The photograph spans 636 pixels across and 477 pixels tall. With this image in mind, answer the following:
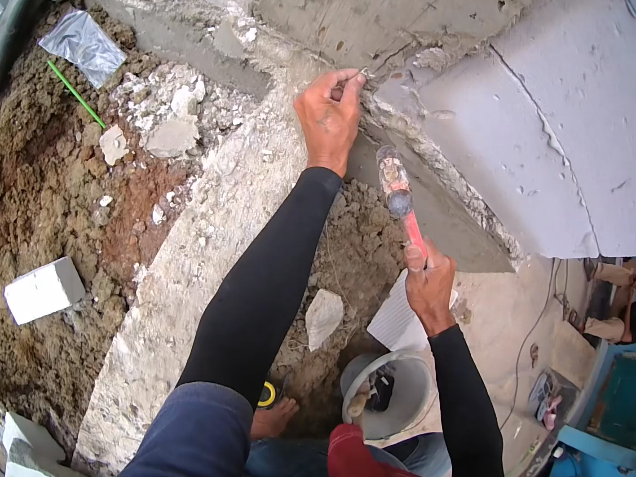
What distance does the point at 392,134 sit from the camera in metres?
0.410

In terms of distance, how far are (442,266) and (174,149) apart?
1.603ft

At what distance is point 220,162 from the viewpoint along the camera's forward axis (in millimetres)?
345

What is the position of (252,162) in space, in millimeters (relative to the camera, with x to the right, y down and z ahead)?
(-89, -105, 362)

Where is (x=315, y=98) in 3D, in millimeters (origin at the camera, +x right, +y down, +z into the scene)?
(0, -170, 306)

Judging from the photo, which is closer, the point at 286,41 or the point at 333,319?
the point at 286,41

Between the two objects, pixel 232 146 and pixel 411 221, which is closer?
pixel 411 221

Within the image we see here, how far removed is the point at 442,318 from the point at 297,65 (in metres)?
0.434

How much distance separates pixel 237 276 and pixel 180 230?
12.8 centimetres

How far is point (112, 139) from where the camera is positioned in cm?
43.9

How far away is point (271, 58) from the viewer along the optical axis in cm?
35.7

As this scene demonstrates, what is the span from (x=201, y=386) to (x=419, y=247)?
0.946 ft

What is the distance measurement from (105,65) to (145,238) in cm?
38.4

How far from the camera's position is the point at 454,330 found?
0.369 meters

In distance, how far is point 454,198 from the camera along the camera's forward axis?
47.1 cm

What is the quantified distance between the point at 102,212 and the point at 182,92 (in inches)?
11.47

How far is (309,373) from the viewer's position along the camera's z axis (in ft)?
1.981

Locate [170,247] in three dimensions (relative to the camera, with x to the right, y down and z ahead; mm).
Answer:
(-195, 12, 330)

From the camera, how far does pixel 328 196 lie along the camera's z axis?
32.8 centimetres

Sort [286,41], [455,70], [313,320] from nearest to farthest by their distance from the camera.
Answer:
[455,70], [286,41], [313,320]

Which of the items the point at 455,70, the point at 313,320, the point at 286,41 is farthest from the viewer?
the point at 313,320

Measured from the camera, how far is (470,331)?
95.1 centimetres
